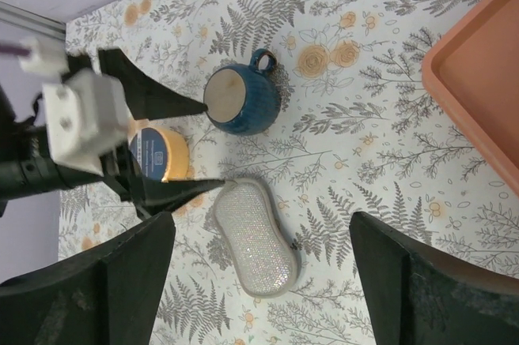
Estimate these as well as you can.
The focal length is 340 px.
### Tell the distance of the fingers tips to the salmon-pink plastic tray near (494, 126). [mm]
around 248 millimetres

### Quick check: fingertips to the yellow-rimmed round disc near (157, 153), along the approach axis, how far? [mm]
around 265 millimetres

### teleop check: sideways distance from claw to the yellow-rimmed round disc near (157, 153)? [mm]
left by 154 millimetres

